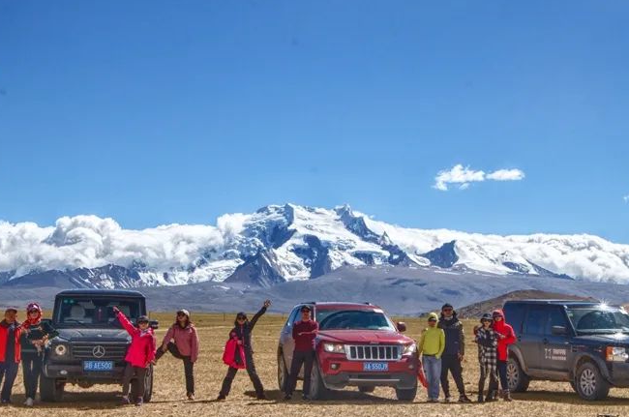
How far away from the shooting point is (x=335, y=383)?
17400 mm

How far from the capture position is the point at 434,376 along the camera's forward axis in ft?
59.9

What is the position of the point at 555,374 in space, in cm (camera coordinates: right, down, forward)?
(516, 356, 1916)

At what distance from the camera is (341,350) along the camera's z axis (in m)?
17.5

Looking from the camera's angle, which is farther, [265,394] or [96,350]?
[265,394]

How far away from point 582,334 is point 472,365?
43.6 feet

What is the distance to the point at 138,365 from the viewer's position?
16.7 m

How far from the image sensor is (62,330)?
17.5 m

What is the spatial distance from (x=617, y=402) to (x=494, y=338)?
110 inches

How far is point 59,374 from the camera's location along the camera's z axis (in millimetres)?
16687

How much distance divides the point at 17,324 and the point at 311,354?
18.2ft

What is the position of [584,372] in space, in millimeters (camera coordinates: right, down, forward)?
(5576, 3373, 18459)

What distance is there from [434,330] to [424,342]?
0.32 m

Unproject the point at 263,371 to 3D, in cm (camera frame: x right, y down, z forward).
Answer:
(-156, 500, 2780)

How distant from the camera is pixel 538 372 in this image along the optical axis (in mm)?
19742

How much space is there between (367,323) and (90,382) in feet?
19.0

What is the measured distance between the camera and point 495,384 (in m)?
18.1

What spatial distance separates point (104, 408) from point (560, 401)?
9038mm

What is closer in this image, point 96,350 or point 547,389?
point 96,350

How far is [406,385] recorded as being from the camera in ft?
58.0
